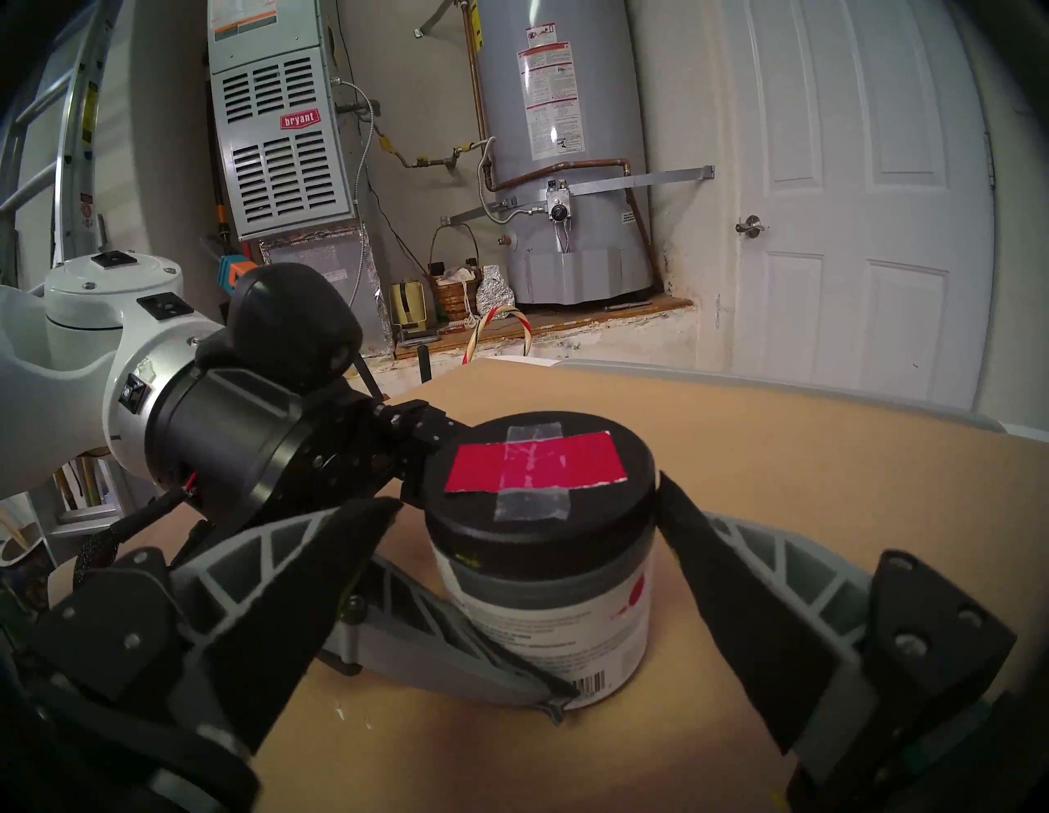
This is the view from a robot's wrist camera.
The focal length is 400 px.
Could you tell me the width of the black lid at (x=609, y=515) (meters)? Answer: 0.066 meters.
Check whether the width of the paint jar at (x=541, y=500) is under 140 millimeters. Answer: Yes.
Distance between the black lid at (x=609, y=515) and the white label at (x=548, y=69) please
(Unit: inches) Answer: 63.7 inches.
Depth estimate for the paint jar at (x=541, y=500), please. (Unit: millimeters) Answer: 108 millimeters.
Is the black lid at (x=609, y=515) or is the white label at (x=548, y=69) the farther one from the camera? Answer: The white label.
